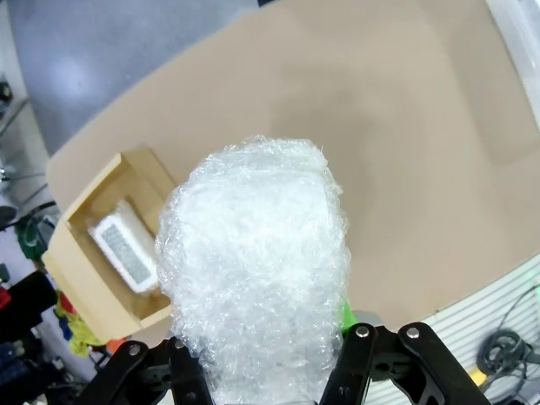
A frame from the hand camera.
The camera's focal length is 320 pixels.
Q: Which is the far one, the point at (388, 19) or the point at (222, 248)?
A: the point at (388, 19)
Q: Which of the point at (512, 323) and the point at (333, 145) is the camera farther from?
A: the point at (512, 323)
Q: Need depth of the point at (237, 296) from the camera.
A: ~9.5cm
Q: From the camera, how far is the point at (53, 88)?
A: ~145.0cm
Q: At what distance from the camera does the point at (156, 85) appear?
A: ~47.9cm
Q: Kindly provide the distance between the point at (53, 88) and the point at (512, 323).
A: ~230.4cm
